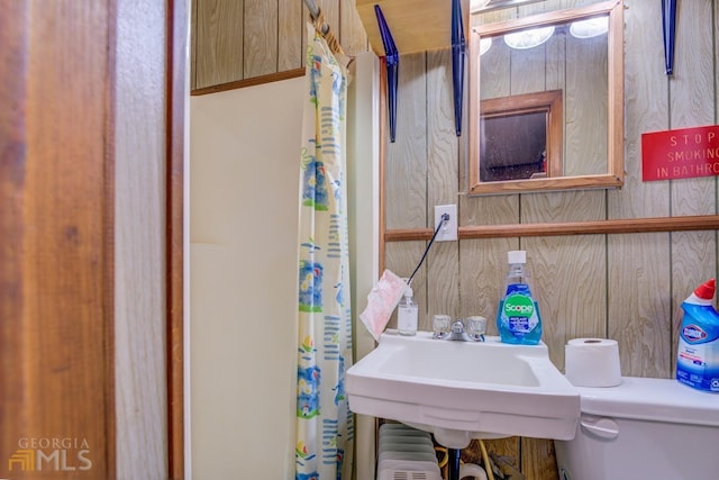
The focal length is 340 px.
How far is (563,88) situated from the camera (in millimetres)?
1017

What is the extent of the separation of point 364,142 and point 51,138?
0.98 metres

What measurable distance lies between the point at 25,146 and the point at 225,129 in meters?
1.24

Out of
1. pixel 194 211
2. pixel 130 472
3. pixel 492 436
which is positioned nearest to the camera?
pixel 130 472

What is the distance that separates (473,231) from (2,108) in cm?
103

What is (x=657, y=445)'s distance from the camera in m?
0.73

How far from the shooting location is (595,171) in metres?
0.97

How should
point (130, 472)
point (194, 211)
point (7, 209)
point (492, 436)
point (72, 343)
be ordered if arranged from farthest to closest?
point (194, 211), point (492, 436), point (130, 472), point (72, 343), point (7, 209)

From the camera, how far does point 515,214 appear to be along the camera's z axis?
3.42ft

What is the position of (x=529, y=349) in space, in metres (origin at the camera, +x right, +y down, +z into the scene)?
(0.46, 0.29, 0.92)

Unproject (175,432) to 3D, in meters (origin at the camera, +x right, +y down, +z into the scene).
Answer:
(-0.19, 0.20, 0.35)

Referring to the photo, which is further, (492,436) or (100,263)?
(492,436)

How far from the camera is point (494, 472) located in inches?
38.9

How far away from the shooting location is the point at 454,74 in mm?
1097

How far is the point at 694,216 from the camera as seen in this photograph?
891 mm

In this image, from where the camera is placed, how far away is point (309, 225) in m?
1.01

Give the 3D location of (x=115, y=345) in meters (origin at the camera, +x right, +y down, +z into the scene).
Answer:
(-0.21, 0.09, 0.29)

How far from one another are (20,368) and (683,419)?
1.07 metres

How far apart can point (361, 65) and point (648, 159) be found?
2.96ft

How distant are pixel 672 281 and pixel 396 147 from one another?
0.87 meters

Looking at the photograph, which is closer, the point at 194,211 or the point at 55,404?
the point at 55,404

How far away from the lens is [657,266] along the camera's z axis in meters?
0.92

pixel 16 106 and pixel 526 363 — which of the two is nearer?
pixel 16 106
